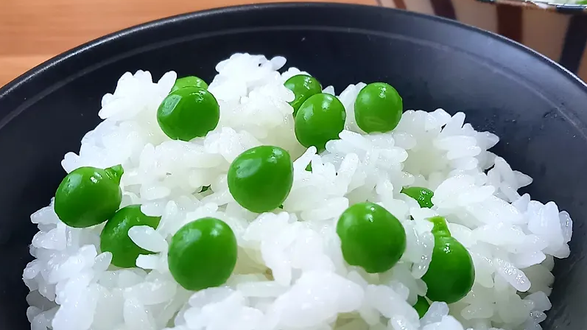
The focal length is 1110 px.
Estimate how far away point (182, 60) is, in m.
0.203
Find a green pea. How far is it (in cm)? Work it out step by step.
Position in the image: (448, 267)
Edge pixels: (443, 218), (451, 303)
Size in the image = sqrt((451 - 443)^2 + (303 - 218)^2) = 85 px
Actual size ≈ 1.3 cm
Depth = focal length * actual size / size in the image = 1110 * 1.3 / 85 = 17.0 cm
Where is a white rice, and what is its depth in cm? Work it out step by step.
Position in the image: (286, 277)
Edge pixels: (28, 297), (565, 253)
Size in the image = sqrt((565 - 28)^2 + (297 - 253)^2) = 539 px
Actual size ≈ 8.0 cm
Depth = focal length * actual size / size in the image = 1110 * 8.0 / 539 = 16.5 cm
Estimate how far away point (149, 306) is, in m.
0.163
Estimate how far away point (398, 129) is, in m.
0.188
